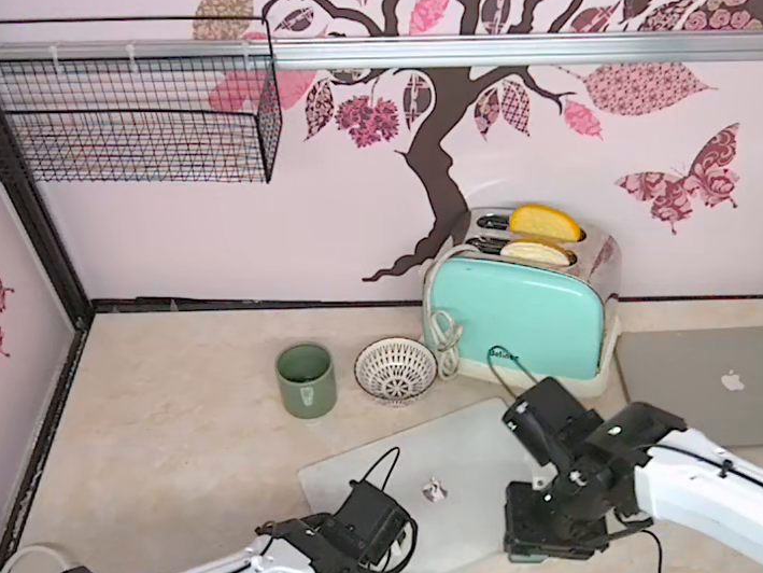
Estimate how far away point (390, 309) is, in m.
1.24
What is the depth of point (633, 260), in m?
1.21
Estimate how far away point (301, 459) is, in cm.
105.6
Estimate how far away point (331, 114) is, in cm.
104.2
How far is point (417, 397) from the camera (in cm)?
106.8
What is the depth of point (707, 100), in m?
1.02
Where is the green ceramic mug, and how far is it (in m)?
(307, 371), 1.085 m
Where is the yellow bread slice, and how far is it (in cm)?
(535, 220), 106.5 cm
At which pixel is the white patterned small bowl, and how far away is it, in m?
(392, 368), 1.132 m
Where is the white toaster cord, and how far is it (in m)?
(443, 333), 1.043 m
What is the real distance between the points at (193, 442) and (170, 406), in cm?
7.3
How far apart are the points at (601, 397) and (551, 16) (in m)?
0.50
